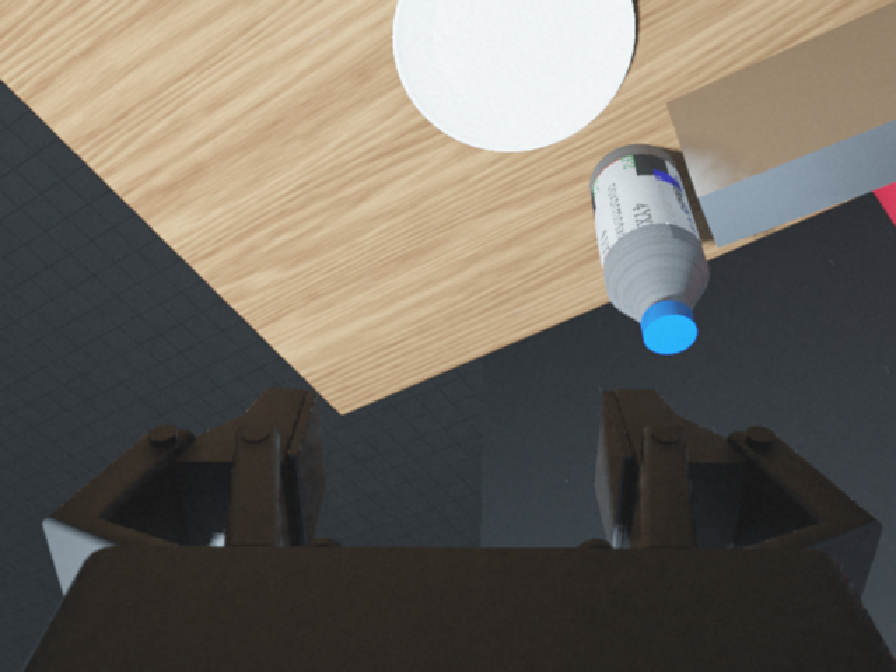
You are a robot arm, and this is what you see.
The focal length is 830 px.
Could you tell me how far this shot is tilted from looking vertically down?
~42 degrees.
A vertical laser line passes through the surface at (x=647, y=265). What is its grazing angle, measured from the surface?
~30 degrees.
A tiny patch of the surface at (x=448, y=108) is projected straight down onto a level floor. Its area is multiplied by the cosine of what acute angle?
~20 degrees.
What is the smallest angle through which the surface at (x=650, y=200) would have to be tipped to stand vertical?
~0 degrees.
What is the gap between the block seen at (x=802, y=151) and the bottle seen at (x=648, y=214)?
~0.4 inches.
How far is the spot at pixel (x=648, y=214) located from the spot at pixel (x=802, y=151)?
~3.8 inches.
